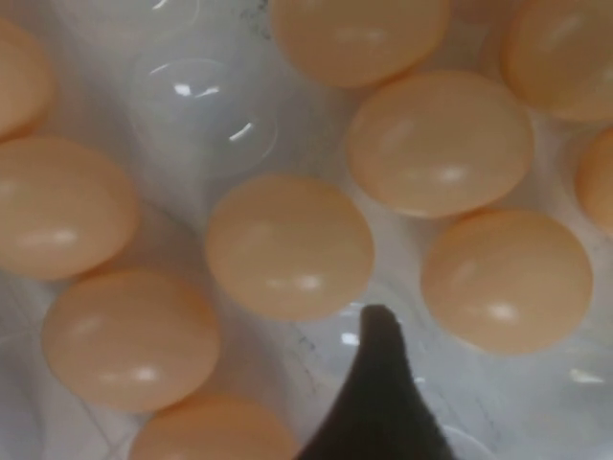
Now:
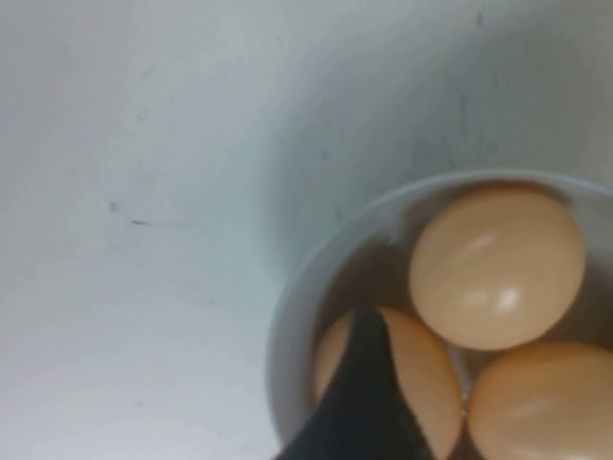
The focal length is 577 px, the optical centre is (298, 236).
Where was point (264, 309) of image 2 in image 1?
out of view
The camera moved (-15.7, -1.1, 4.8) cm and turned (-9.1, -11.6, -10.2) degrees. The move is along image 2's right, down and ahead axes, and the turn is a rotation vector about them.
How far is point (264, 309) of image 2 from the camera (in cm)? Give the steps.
In image 1: out of view, so can't triangulate
Depth ≈ 22.4 cm
